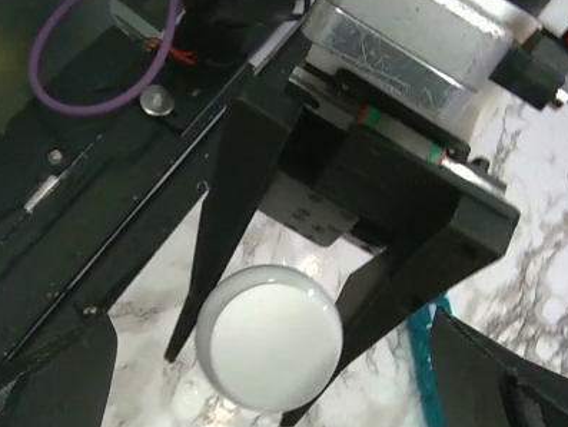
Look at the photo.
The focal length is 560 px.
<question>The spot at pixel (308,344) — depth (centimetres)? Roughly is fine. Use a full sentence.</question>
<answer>Looking through the camera, the spot at pixel (308,344) is about 17 cm away.</answer>
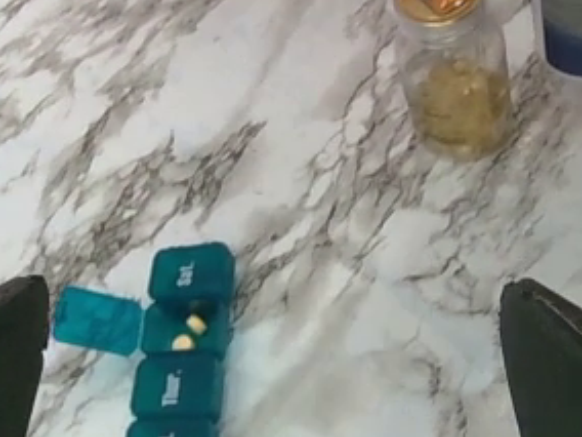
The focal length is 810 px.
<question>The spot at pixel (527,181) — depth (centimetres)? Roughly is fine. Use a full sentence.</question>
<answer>Looking through the camera, the spot at pixel (527,181) is about 39 cm away.</answer>
